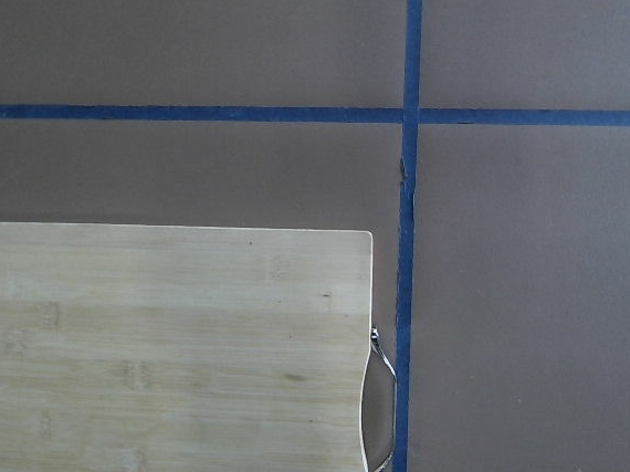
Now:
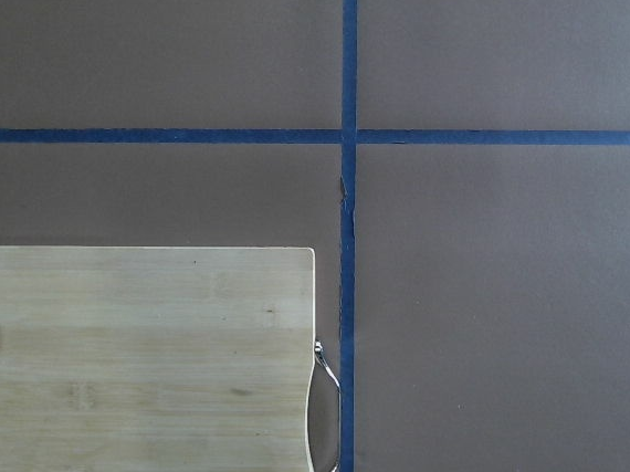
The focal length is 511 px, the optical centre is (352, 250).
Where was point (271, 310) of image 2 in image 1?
[327, 294]
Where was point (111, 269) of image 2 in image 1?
[166, 248]
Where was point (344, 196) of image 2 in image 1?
[404, 178]
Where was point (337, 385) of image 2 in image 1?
[393, 373]
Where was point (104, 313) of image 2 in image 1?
[159, 293]
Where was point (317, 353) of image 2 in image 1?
[374, 340]
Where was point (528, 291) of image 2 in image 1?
[598, 282]
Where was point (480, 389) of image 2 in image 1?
[542, 384]
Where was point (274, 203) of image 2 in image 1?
[332, 185]
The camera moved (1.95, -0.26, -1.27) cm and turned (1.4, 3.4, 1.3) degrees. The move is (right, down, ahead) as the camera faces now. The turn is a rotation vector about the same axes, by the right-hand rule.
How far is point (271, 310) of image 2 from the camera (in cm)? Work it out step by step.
Same point in image 1: (327, 294)
Lens distortion: small
Corrected for the turn = (327, 294) rotated by (-1.4, -3.4, -1.3) degrees = (298, 308)
Parallax in x = 298 - 271 = 27 px
Pixels from centre = 298 - 352 = -54 px
Depth = (focal length * move right - pixels from centre * move ahead) / parallax = (511 * 1.95 - (-54) * (-1.27)) / 27 = (996.45 - 68.58) / 27 = 927.87 / 27 = 34.4 cm
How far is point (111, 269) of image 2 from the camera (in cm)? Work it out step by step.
Same point in image 1: (166, 248)
Lens distortion: small
Corrected for the turn = (166, 248) rotated by (-1.4, -3.4, -1.3) degrees = (131, 265)
Parallax in x = 131 - 111 = 20 px
Pixels from centre = 131 - 352 = -221 px
Depth = (focal length * move right - pixels from centre * move ahead) / parallax = (511 * 1.95 - (-221) * (-1.27)) / 20 = (996.45 - 280.67) / 20 = 715.78 / 20 = 35.8 cm
